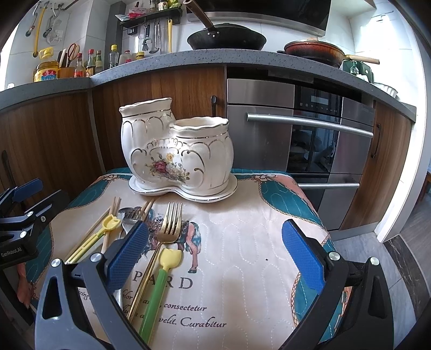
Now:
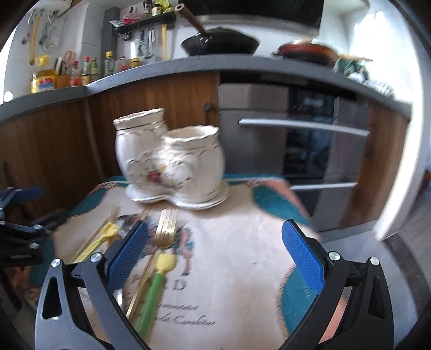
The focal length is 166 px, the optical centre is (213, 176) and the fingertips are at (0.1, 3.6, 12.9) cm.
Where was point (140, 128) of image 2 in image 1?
[147, 115]
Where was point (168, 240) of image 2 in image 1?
[174, 234]
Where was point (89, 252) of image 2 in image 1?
[88, 246]
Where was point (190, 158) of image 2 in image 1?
[199, 148]
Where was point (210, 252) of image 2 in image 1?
[219, 247]
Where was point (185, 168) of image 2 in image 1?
[194, 158]
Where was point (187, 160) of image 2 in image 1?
[196, 149]
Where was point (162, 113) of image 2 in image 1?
[169, 101]
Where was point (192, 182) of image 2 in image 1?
[200, 173]
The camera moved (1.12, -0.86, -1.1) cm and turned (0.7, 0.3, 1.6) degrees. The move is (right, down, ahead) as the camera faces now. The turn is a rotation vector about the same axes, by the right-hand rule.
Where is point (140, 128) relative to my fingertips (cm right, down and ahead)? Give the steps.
In image 1: (147, 115)
Lens distortion: too large to triangulate
Depth by eye ≈ 20.9 cm
Right of the camera ≈ -10.2 cm
Down from the camera ≈ -6.7 cm
From the fingertips = (right, down, depth) - fingertips = (-10.2, -6.7, 20.9) - (0.1, 3.6, 12.9) = (-10.3, -10.3, 8.0) cm
Between the fingers? no
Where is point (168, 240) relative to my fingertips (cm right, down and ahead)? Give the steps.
In image 1: (174, 234)
Lens distortion: small
Corrected for the turn = (174, 234) rotated by (-0.7, -0.3, -1.6) degrees = (175, 237)
Parallax in x = 175 - 168 = 7 px, too small to triangulate
Depth by eye ≈ 20.3 cm
Right of the camera ≈ -5.9 cm
Down from the camera ≈ 8.4 cm
From the fingertips = (right, down, depth) - fingertips = (-5.9, 8.4, 20.3) - (0.1, 3.6, 12.9) = (-6.0, 4.8, 7.4) cm
Between the fingers? no
